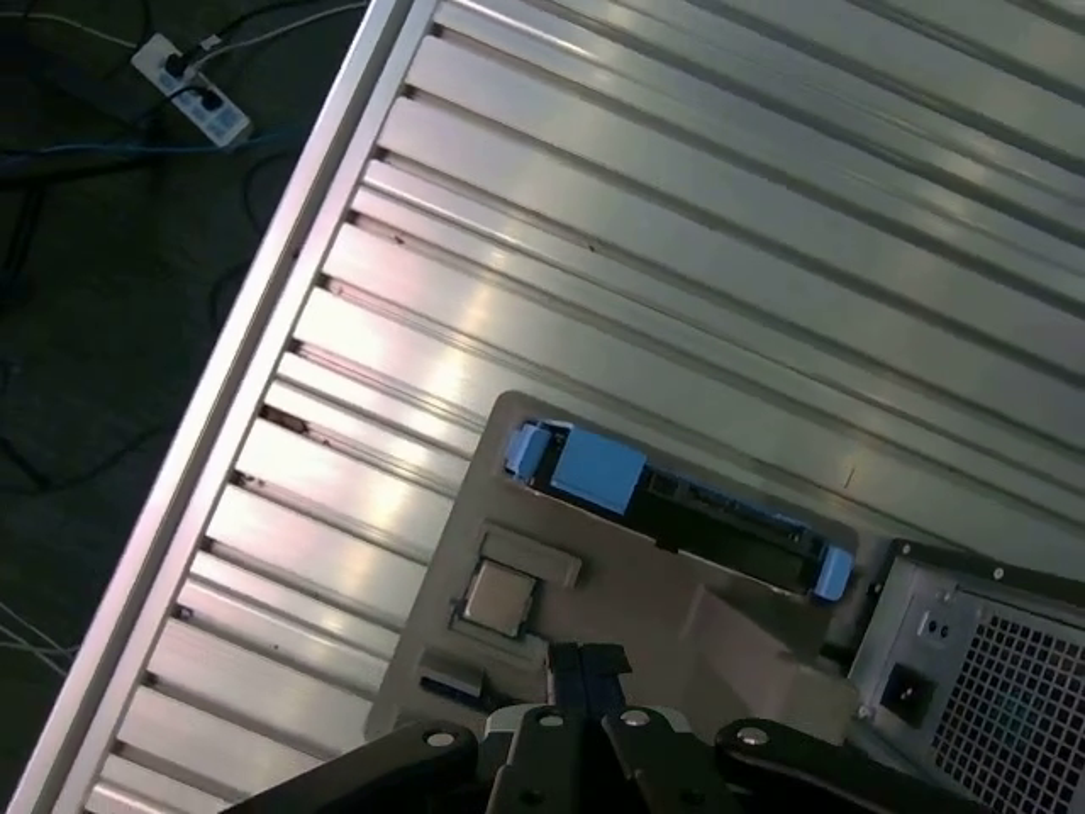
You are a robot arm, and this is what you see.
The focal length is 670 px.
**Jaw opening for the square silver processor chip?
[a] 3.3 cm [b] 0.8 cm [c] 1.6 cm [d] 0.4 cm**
[a]

